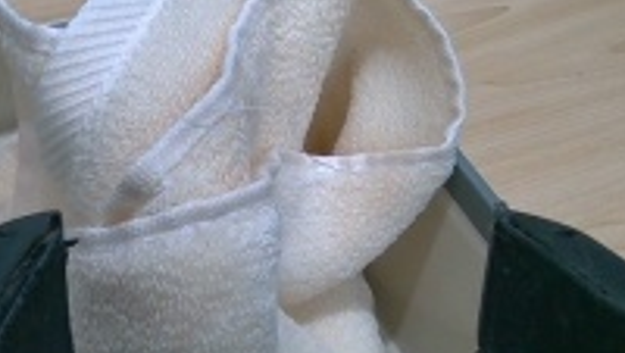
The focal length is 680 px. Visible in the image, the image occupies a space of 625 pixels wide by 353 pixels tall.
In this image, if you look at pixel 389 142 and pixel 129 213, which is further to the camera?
pixel 389 142

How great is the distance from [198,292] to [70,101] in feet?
0.183

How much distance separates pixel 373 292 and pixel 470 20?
0.218 m

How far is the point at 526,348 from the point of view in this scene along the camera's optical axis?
9.4cm

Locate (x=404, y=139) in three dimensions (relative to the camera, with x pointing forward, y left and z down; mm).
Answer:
(223, -28, -11)

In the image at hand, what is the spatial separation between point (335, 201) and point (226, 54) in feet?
0.222

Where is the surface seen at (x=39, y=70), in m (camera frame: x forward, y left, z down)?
(0.155, 0.065, -0.025)

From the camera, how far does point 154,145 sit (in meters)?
0.140

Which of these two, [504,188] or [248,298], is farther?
[504,188]

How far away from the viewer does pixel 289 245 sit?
211 millimetres

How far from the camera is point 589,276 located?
0.085 meters

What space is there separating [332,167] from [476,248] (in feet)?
0.168

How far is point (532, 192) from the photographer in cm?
34.8

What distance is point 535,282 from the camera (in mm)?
92

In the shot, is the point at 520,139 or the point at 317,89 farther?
the point at 520,139

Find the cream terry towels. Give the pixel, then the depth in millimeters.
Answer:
(201,313), 132 millimeters

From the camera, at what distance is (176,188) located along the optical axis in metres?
0.139

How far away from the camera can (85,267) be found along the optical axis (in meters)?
0.135
